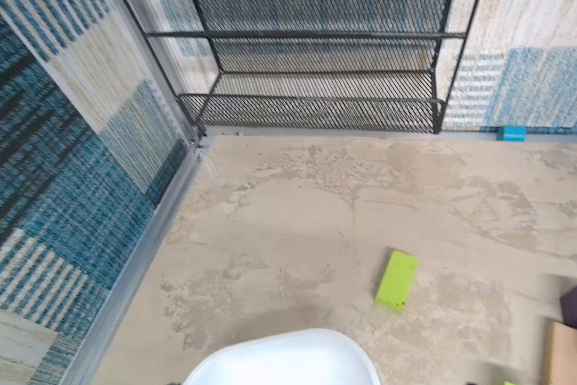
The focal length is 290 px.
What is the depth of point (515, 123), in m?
0.458
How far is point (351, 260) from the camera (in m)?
0.342
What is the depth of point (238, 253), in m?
0.364
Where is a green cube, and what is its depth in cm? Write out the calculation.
Location: (392, 291)
Endpoints: (387, 307), (407, 254)
Size in the image = √((407 − 387)² + (307 − 254)²) = 57 px
Physical size ≈ 6.1 cm
Distance = focal length × physical size ÷ size in the image = 290 × 6.1 ÷ 57 = 31.0 cm
